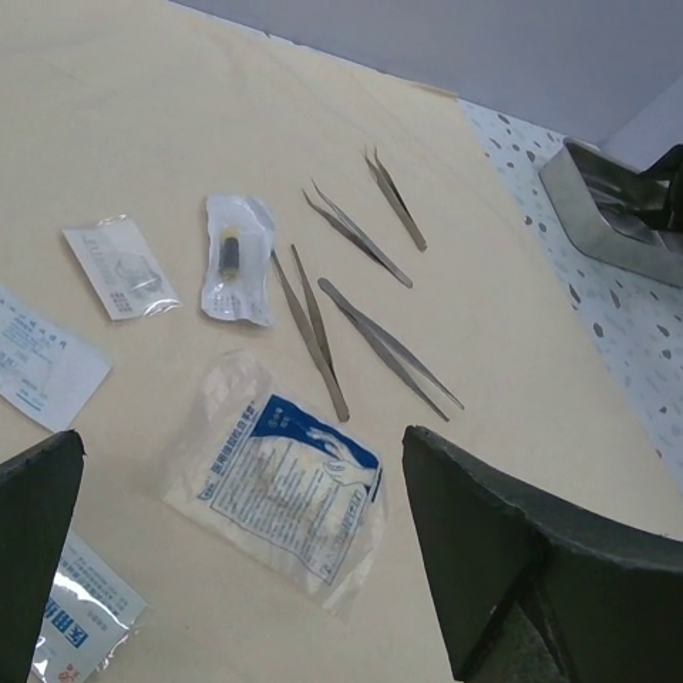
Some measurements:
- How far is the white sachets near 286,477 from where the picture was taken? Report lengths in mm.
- 301 mm
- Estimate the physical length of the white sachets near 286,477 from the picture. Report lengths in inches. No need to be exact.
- 5 in
